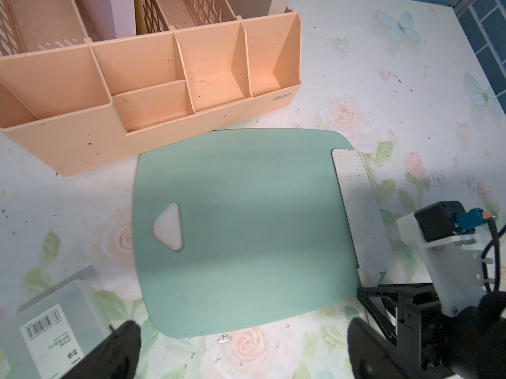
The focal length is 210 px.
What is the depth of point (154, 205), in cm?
26.5
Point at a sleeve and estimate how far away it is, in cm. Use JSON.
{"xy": [52, 330], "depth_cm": 19.6}
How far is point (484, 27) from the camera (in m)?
0.542
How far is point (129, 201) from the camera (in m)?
0.261
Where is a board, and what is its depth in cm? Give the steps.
Location: (242, 228)
Edge pixels: (134, 237), (348, 226)
Apparent size = √((348 - 134)² + (237 - 226)²) = 214 px
Physical size ≈ 29.0 cm
Distance = focal length × physical size / apparent size = 210 × 29.0 / 214 = 28.5 cm
